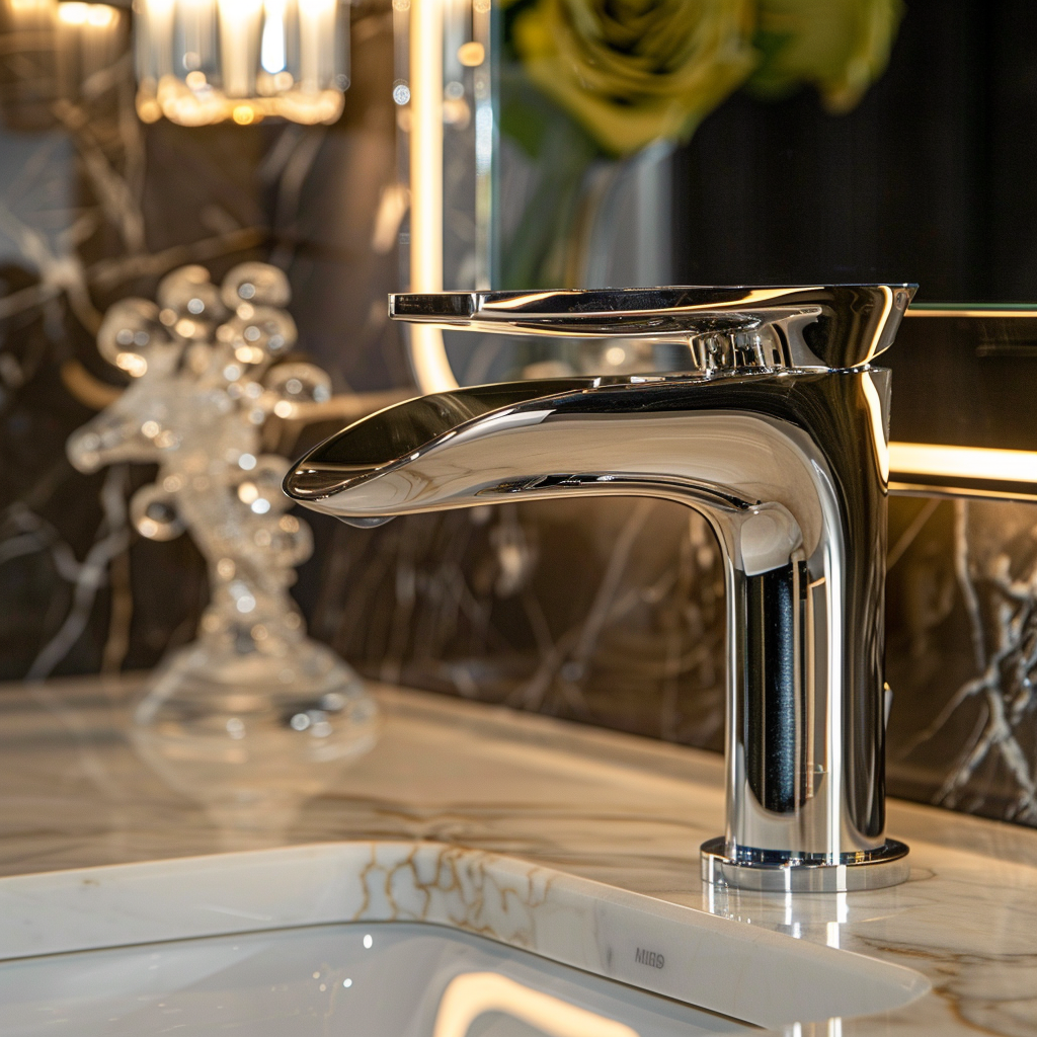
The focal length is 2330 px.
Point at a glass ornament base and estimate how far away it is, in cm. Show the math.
Pixel: (253, 725)
Opposite edges: (131, 731), (378, 719)
Size in the image = √((378 - 131)² + (731 - 719)²) = 247 px
Real size ≈ 9.5 cm
Depth = focal length · real size / size in the image = 2330 · 9.5 / 247 = 89.6 cm
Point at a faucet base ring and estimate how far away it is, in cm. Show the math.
Pixel: (807, 870)
Opposite edges: (703, 870), (908, 870)
Size in the image = 908 - 703 = 205 px
Real size ≈ 5.9 cm
Depth = focal length · real size / size in the image = 2330 · 5.9 / 205 = 67.1 cm
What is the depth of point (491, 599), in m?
0.968
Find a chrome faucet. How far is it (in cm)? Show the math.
Pixel: (745, 481)
Opposite edges: (517, 295), (906, 875)
Size in the image = √((906 - 517)² + (875 - 295)²) = 698 px
Real size ≈ 19.8 cm
Depth = focal length · real size / size in the image = 2330 · 19.8 / 698 = 66.1 cm
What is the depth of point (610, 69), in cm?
83.2
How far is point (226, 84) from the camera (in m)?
0.967
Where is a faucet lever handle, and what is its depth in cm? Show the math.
Pixel: (688, 317)
Opposite edges: (389, 309), (895, 326)
Size in the image = √((895 - 389)² + (326 - 309)²) = 506 px
Real size ≈ 14.2 cm
Depth = focal length · real size / size in the image = 2330 · 14.2 / 506 = 65.4 cm
